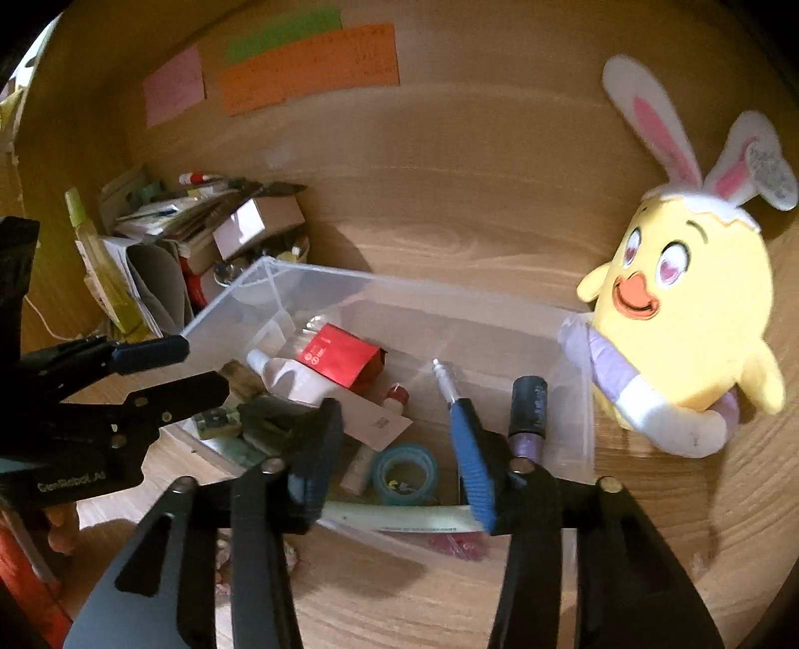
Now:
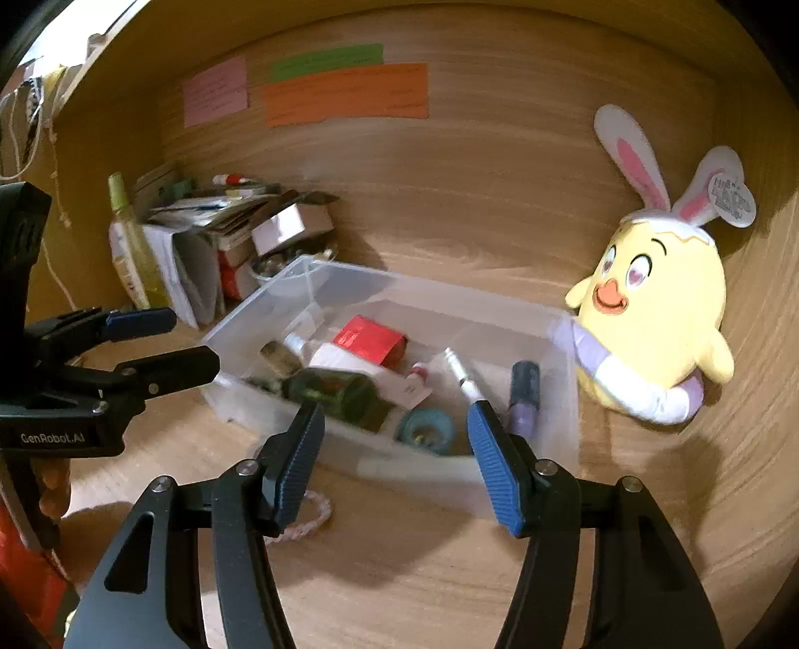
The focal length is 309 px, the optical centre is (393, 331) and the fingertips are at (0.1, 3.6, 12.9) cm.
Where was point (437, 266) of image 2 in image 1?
[423, 257]
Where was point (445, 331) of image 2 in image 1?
[432, 337]
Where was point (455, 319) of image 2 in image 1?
[445, 319]
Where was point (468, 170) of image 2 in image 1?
[453, 142]
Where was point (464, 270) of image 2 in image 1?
[455, 261]
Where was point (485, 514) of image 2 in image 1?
[469, 571]
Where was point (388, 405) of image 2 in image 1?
[359, 441]
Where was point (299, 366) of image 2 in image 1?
[262, 389]
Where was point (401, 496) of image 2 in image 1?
[372, 549]
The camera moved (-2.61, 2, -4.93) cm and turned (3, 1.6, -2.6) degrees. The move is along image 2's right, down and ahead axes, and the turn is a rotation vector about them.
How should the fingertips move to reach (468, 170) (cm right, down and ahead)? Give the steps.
Same point in image 1: (453, 142)
Lens distortion: significant, but it mostly cancels in the depth
Without the rotation = (453, 142) rotated by (-3, -1.6, 2.6) degrees = (450, 167)
Disparity in x = 450 - 468 = -18 px
Pixels from centre = 450 - 393 = 57 px
Depth = (focal length · move right - pixels from centre · move ahead) / disparity = (309 · (-2.61) - 57 · (-4.93)) / (-18) = (-806.49 - (-281.01)) / (-18) = -525.48 / (-18) = 29.2 cm
Right of the camera ≈ 8.0 cm
Down from the camera ≈ -17.2 cm
From the fingertips = (right, down, depth) - fingertips = (8.0, -17.2, 29.2) - (0.1, 3.6, 12.9) = (7.9, -20.8, 16.3) cm
Would the fingertips close on that exact spot? no
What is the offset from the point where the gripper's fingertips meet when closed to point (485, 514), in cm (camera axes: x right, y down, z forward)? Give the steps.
Same point in image 1: (469, 571)
Lens distortion: too large to triangulate
Depth ≈ 16.9 cm
Right of the camera ≈ 6.0 cm
Down from the camera ≈ 11.9 cm
From the fingertips = (right, down, depth) - fingertips = (6.0, 11.9, 16.9) - (0.1, 3.6, 12.9) = (5.9, 8.3, 4.0) cm
Would the fingertips close on that exact spot? no
